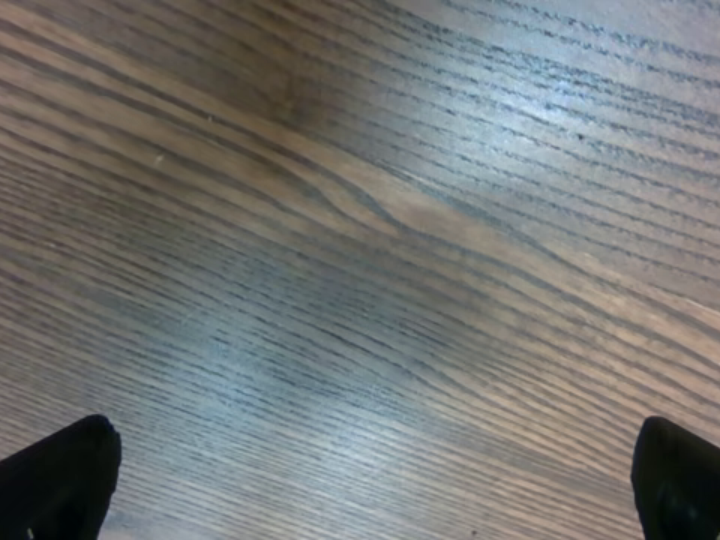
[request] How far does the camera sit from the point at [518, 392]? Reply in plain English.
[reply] The estimated depth of the point at [518, 392] from the camera is 16.8cm.
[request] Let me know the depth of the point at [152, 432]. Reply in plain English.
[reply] The range from the camera to the point at [152, 432] is 17.7cm.
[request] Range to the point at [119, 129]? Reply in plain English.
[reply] The depth of the point at [119, 129] is 14.1cm.
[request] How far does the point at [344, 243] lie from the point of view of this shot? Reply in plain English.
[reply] The camera sees the point at [344, 243] at a depth of 15.1cm.
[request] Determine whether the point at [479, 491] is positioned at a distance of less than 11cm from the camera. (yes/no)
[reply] no
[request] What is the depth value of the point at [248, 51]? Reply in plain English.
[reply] The distance from the camera to the point at [248, 51] is 13.3cm.
